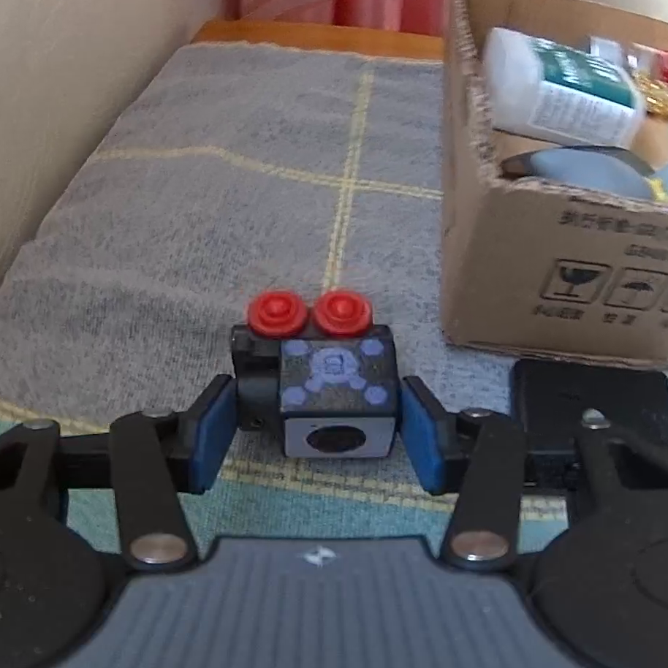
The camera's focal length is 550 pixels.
Prompt: Without touching the camera, which way should the green label be moved sideways so that it's centred horizontally in the frame?
Response: left

Prompt: in this photo, which way does the green label have to slide to end up at the small black cube toy: right or left?
Response: left

Prompt: Quick one: in the image, is the small black cube toy right of the cardboard box seen at (558, 273) or left of it?
Response: left

Prompt: Is the small black cube toy too wide for the fingers, given they open to 100mm? Yes or no?
Response: no

Prompt: Judging by the image, which way, down or up, should the small black cube toy go to reach the cardboard box seen at (558, 273)?
Response: up

